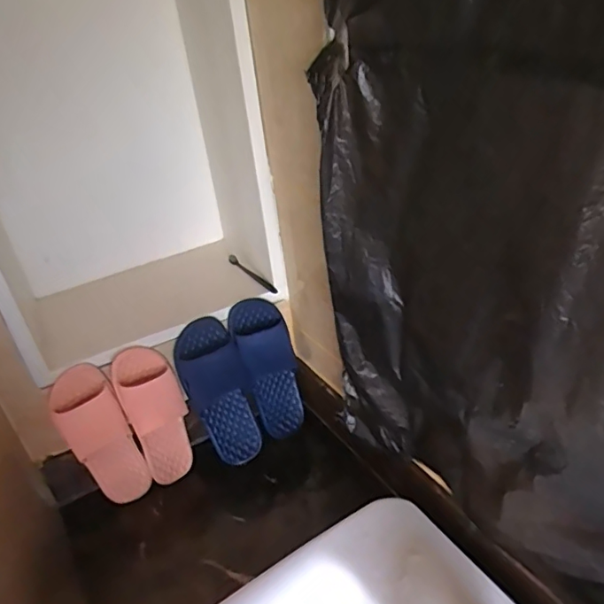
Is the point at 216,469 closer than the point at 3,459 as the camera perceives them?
No

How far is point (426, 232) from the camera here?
1.809 ft

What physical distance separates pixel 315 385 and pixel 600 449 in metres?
0.626

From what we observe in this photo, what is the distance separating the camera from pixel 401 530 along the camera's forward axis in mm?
733

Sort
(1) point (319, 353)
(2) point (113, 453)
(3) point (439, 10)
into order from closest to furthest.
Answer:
1. (3) point (439, 10)
2. (2) point (113, 453)
3. (1) point (319, 353)

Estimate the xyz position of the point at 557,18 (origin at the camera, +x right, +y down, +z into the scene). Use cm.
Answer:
(16.6, -18.4, 34.6)

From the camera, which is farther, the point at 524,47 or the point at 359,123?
the point at 359,123

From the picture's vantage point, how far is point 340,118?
0.556 metres

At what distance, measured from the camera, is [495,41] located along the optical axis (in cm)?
39.9

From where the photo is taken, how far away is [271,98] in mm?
792

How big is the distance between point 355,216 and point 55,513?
75.5 cm

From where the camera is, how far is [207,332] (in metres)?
0.950

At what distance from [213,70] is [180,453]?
2.191 ft

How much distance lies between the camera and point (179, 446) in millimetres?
965

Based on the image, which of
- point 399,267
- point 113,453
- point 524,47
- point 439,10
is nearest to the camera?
point 524,47

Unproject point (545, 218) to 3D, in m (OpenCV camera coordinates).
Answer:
(0.181, -0.062, 0.397)

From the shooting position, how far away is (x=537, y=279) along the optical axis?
42.4cm

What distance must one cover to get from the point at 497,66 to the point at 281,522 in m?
0.725

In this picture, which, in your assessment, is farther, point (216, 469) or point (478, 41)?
point (216, 469)

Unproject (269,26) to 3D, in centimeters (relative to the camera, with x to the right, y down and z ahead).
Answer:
(-4.4, -37.8, 73.3)

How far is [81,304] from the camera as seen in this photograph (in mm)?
1083

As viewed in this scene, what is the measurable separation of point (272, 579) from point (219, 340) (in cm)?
40.1

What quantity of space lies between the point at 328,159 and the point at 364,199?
6.1 cm
